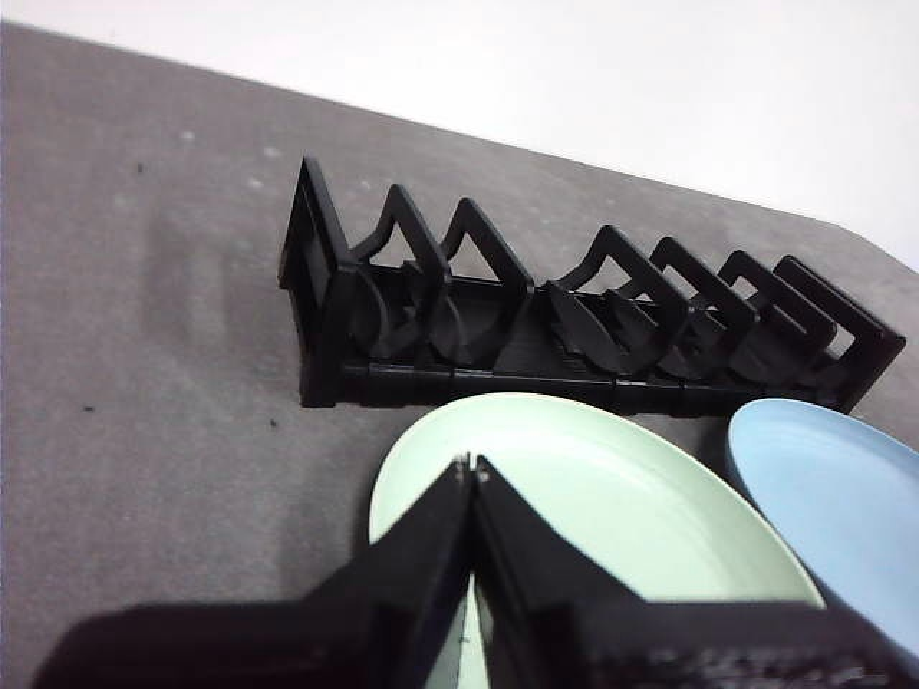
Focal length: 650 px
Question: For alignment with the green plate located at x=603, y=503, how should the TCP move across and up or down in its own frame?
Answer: Right: 66 millimeters; down: 115 millimeters.

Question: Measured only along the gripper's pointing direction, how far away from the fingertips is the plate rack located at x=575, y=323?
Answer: 295 millimeters.

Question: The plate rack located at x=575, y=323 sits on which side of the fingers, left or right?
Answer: Right.

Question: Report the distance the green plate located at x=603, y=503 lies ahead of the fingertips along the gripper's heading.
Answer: 161 millimeters.

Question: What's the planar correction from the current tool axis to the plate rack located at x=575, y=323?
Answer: Right: 69 millimeters; down: 66 millimeters.

